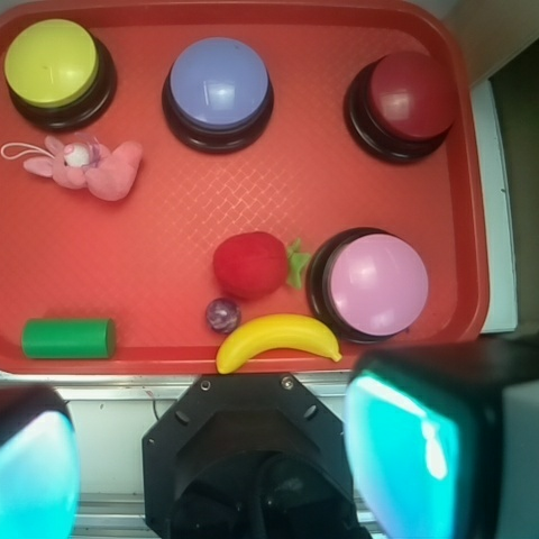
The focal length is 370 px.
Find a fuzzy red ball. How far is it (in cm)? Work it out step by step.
Location: (249, 264)
Endpoints: (214, 271), (286, 262)
Size in the image = √((286 − 214)² + (271 − 262)²) = 73 px
Actual size ≈ 5.1 cm
Distance = focal length × actual size / size in the image = 370 × 5.1 / 73 = 25.8 cm
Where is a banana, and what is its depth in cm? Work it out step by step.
Location: (277, 337)
Endpoints: (220, 347), (333, 335)
Size in the image = √((333 − 220)² + (347 − 335)²) = 114 px
Actual size ≈ 8.3 cm
Distance = focal length × actual size / size in the image = 370 × 8.3 / 114 = 26.9 cm
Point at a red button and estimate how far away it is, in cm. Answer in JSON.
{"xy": [404, 100], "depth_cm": 25.8}
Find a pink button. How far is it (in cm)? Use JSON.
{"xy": [376, 283], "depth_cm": 25.2}
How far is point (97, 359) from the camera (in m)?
0.268
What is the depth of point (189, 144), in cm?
28.7
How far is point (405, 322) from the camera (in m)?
0.255
